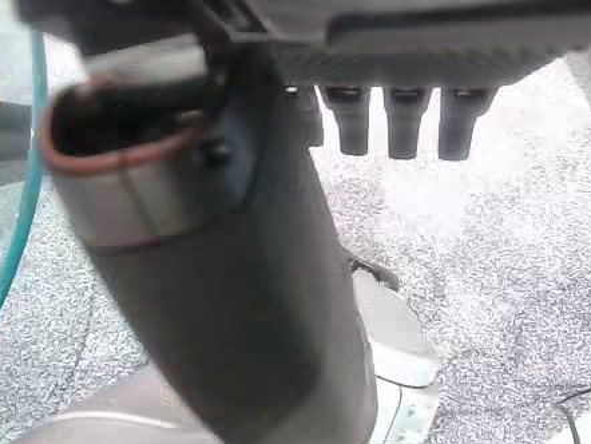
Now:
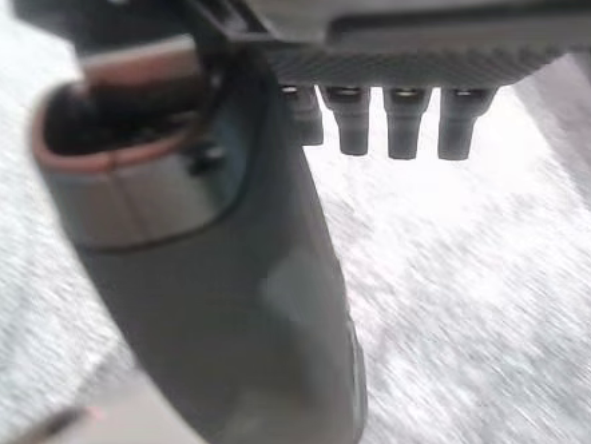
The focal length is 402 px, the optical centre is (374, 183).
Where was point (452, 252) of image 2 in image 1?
[502, 202]
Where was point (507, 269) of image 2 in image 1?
[547, 217]
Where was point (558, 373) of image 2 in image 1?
[582, 298]
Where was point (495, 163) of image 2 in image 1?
[544, 130]
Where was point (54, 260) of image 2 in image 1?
hidden
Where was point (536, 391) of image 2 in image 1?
[563, 309]
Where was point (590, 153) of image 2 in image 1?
out of view
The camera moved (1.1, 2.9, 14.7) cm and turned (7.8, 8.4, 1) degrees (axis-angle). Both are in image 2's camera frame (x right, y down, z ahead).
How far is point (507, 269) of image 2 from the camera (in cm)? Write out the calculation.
Same point in image 1: (547, 217)
Lens distortion: small
Corrected for the turn = (547, 217) rotated by (-7.8, -8.4, -1) degrees = (484, 268)
Disparity in x = 484 - 507 = -23 px
Pixels from centre = 484 - 374 = 110 px
Depth = (focal length · move right - pixels from centre · move ahead) / disparity = (402 · 1.1 - 110 · 14.7) / (-23) = (442.2 - 1617) / (-23) = -1174.8 / (-23) = 51.1 cm
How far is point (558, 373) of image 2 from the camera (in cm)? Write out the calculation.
Same point in image 1: (582, 298)
Lens distortion: small
Corrected for the turn = (582, 298) rotated by (-7.8, -8.4, -1) degrees = (522, 347)
Disparity in x = 522 - 558 = -36 px
Pixels from centre = 522 - 374 = 148 px
Depth = (focal length · move right - pixels from centre · move ahead) / disparity = (402 · 1.1 - 148 · 14.7) / (-36) = (442.2 - 2175.6) / (-36) = -1733.4 / (-36) = 48.2 cm
